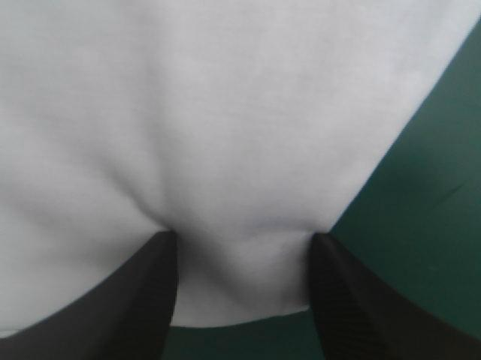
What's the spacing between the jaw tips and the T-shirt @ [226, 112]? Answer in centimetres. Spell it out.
five centimetres
